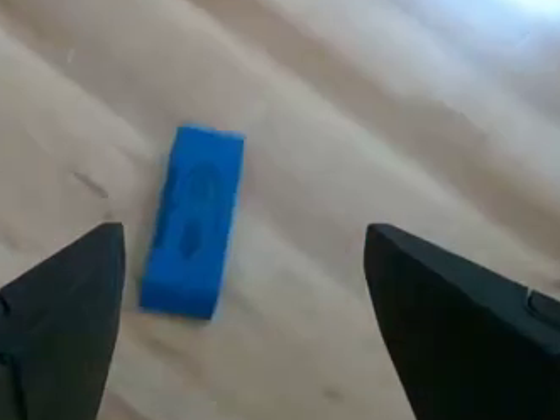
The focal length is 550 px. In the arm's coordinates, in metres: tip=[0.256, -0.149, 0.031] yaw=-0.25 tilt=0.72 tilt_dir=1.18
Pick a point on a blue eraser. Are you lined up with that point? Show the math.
Blue eraser: pixel (193, 219)
Going straight down, the gripper lands at: (223, 269)
Offset right in the picture ~ -0.008 m
Offset up in the picture ~ 0.014 m
Picture right, in the arm's axes = (cos(yaw), sin(yaw)) = (cos(-0.25), sin(-0.25)) = (0.969, -0.247)
Picture up, in the arm's axes = (-sin(yaw), cos(yaw)) = (0.247, 0.969)
Move = offset right * picture right + offset up * picture up = -0.008 * (0.969, -0.247) + 0.014 * (0.247, 0.969) = (-0.004, 0.016) m
Goal = tip + move = (0.256, -0.149) + (-0.004, 0.016) = (0.252, -0.133) m
Distance to move = sqrt((-0.004)**2 + 0.016**2) = 0.016 m
Lined up (within 0.02 m)? 0.016 < 0.02, so yes
